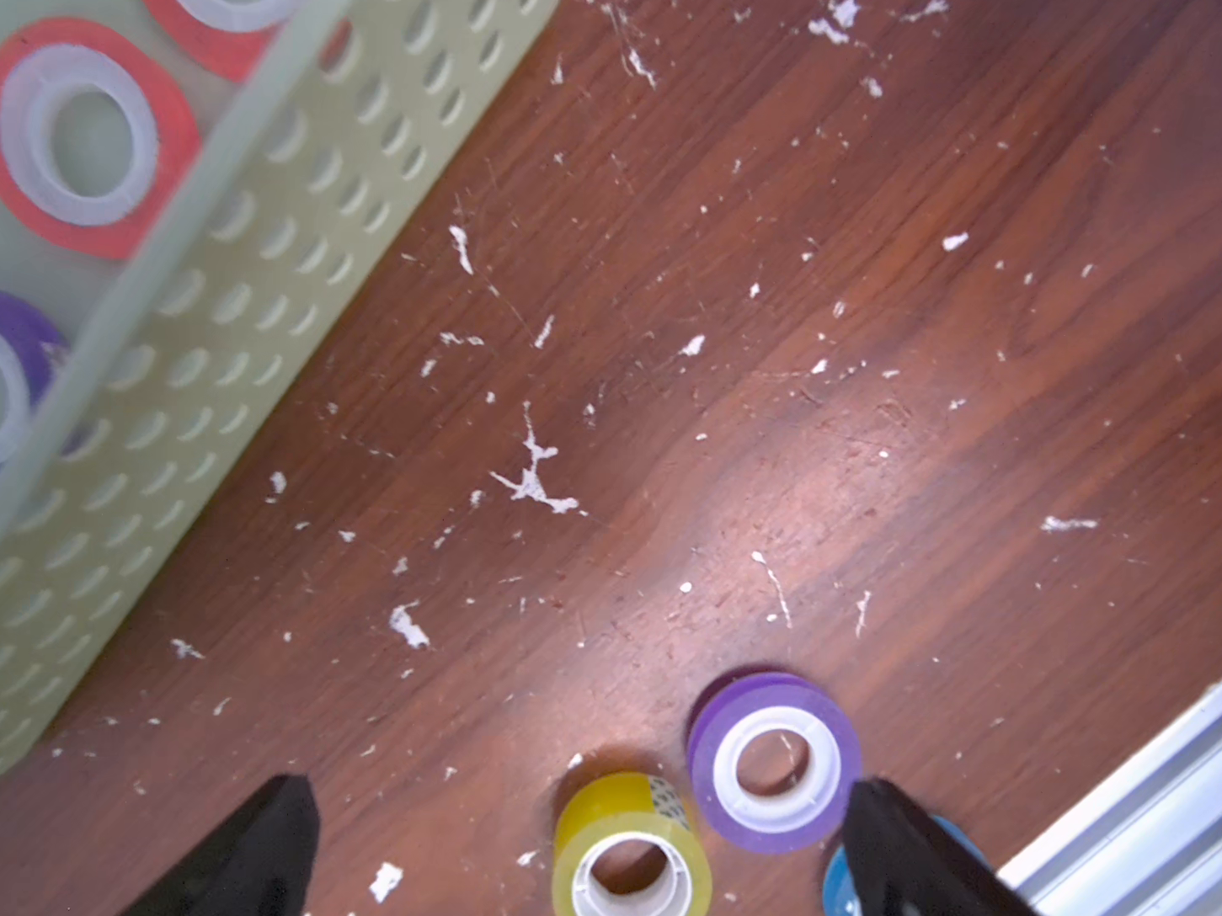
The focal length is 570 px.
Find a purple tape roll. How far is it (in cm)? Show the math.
Location: (771, 701)
Opposite edges: (754, 674), (795, 849)
Span in pixels = √((795 − 754)² + (849 − 674)²) = 180 px
Real span ≈ 5.6 cm
Depth = focal length × real span ÷ span in pixels = 570 × 5.6 ÷ 180 = 17.7 cm
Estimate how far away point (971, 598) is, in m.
0.18
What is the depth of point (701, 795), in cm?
17.8
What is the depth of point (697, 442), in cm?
17.2
